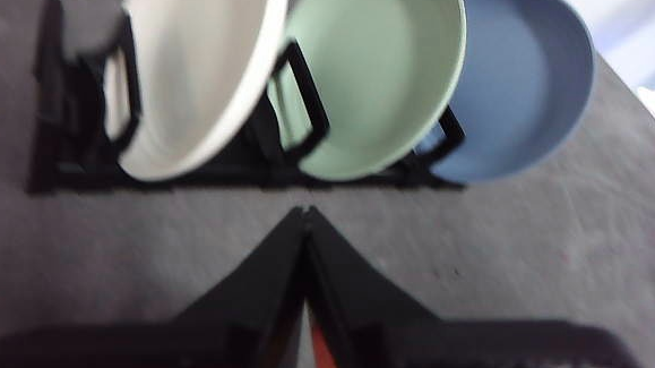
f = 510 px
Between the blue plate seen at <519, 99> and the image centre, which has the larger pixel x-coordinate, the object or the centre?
the object

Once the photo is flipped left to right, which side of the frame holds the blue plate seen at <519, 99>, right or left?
left

